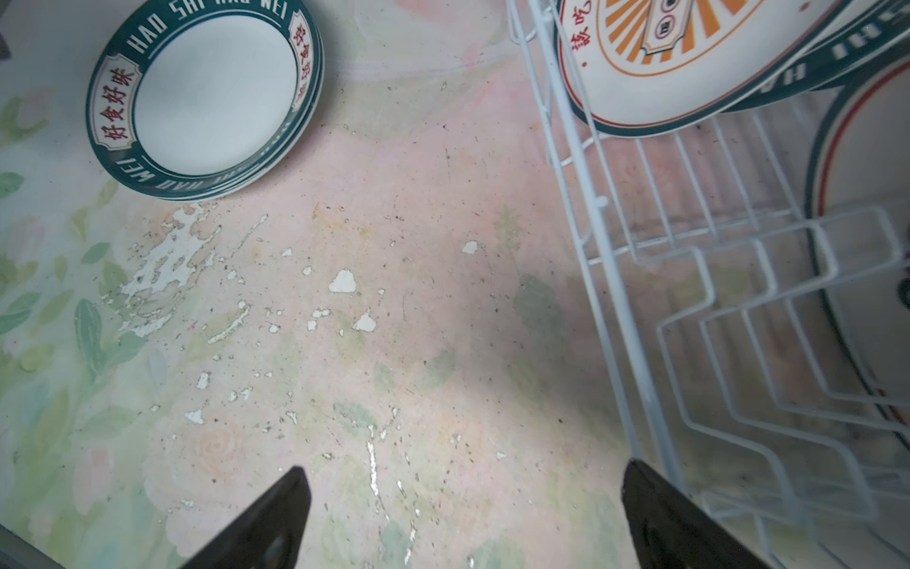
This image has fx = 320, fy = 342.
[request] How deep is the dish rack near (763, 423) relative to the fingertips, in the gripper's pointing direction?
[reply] 83 mm
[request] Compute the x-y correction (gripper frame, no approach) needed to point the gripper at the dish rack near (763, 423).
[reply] 190 mm to the right; 68 mm down
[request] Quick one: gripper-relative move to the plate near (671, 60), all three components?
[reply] 129 mm to the right; 121 mm up; 171 mm forward
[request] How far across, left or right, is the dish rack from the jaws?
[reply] 190 mm to the right
